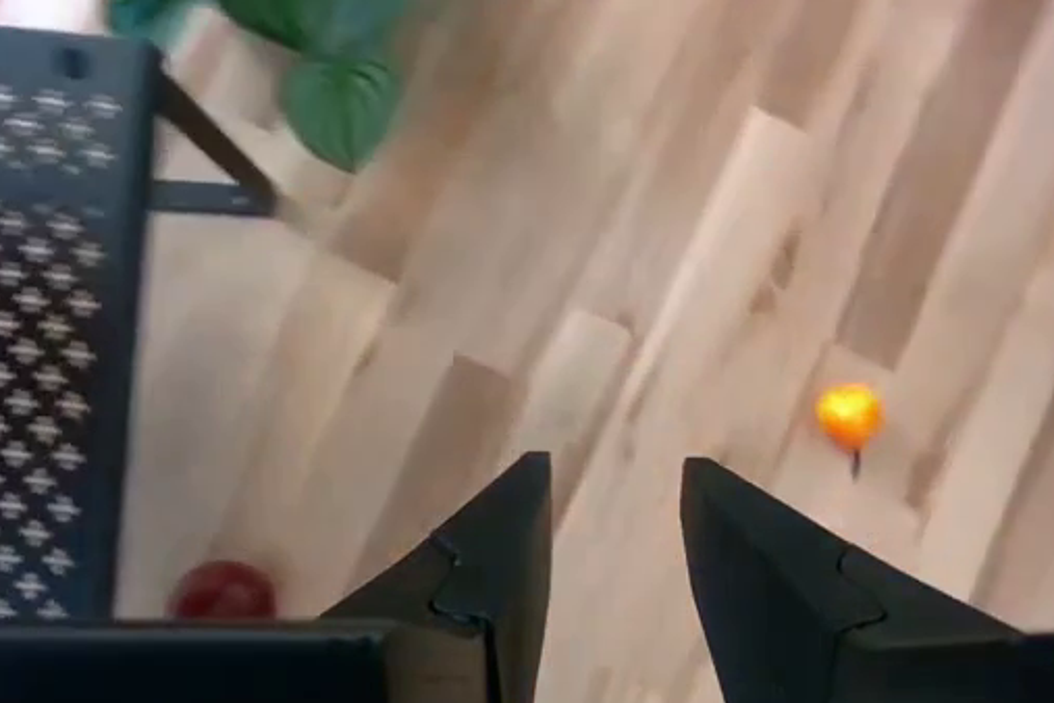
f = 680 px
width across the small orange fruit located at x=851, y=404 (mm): 31
